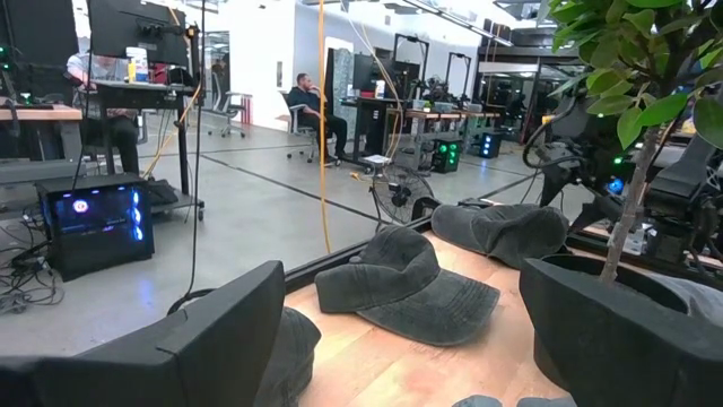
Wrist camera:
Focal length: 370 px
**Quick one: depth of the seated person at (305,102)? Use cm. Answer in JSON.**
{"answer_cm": 501.7}

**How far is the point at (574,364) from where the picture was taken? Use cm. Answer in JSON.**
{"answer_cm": 8.3}

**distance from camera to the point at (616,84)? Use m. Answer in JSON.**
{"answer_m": 0.281}

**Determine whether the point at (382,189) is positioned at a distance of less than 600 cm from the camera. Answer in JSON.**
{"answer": true}

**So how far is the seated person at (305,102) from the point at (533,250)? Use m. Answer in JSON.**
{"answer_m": 4.818}

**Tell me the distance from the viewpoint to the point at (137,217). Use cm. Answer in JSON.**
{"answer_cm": 202.9}

